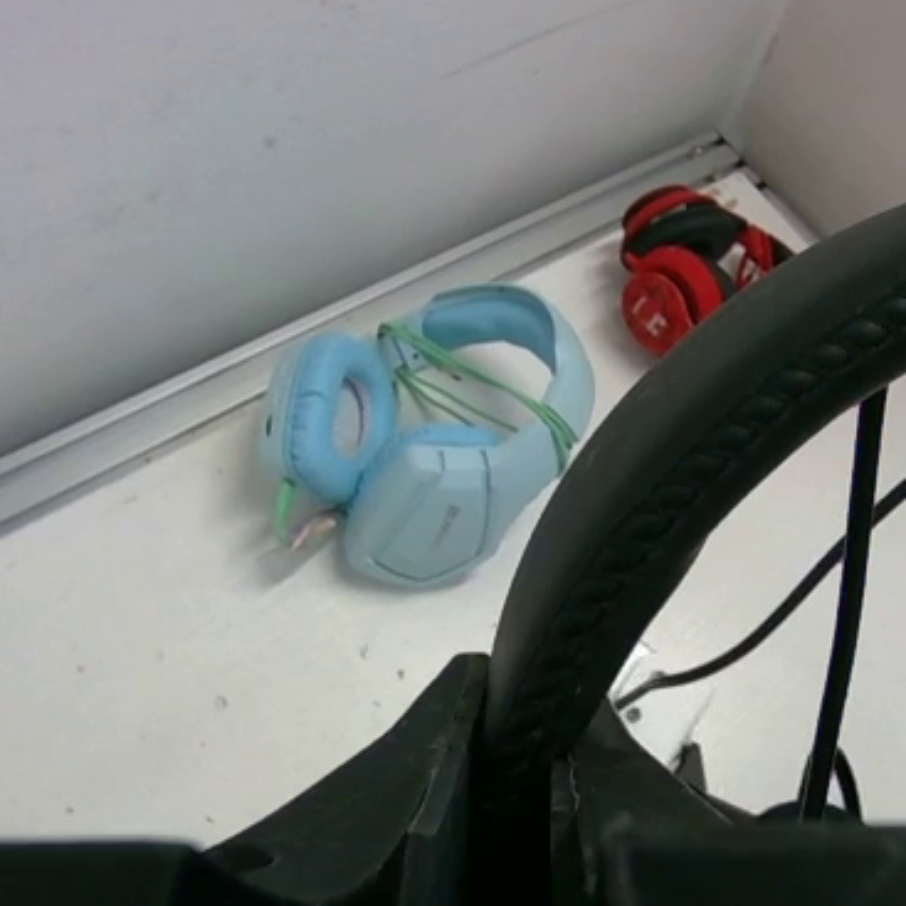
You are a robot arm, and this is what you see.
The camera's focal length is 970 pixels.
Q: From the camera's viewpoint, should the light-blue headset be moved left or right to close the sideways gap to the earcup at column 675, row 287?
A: Right
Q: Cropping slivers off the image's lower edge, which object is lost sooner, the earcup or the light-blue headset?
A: The light-blue headset
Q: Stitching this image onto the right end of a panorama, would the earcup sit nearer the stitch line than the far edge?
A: No
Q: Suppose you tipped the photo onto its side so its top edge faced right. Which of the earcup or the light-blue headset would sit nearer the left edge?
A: The light-blue headset
